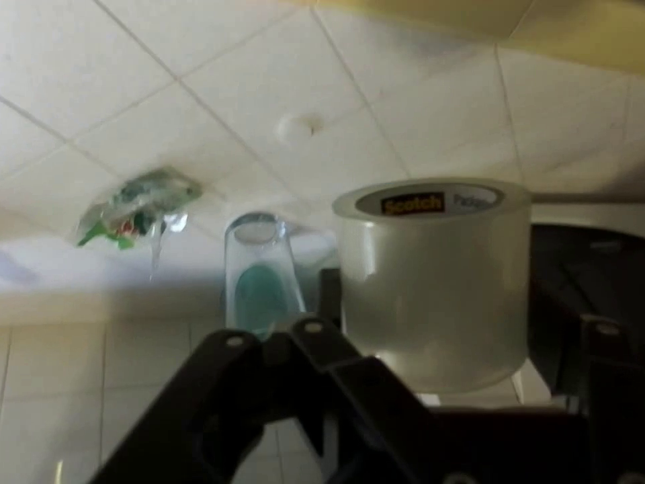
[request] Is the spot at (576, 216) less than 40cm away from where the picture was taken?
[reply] No
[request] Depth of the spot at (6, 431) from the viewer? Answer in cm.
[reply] 59.5cm
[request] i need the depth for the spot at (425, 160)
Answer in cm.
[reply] 50.6cm
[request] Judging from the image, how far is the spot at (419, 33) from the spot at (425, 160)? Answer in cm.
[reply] 16.1cm
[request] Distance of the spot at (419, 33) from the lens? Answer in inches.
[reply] 14.4in
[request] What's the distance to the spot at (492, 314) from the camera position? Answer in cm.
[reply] 12.8cm
